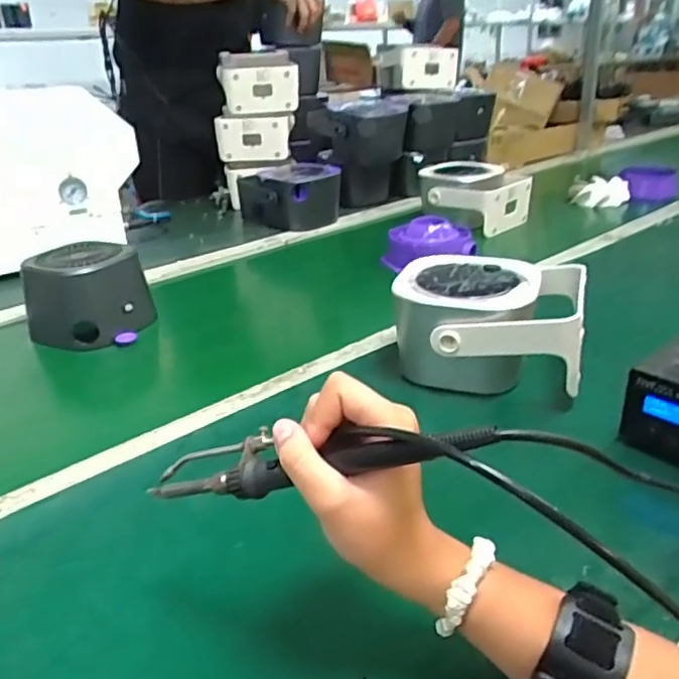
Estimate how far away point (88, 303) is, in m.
0.762
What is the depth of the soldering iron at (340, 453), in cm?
31.8
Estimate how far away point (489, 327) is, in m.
0.597
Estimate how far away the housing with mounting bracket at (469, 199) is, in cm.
123.1
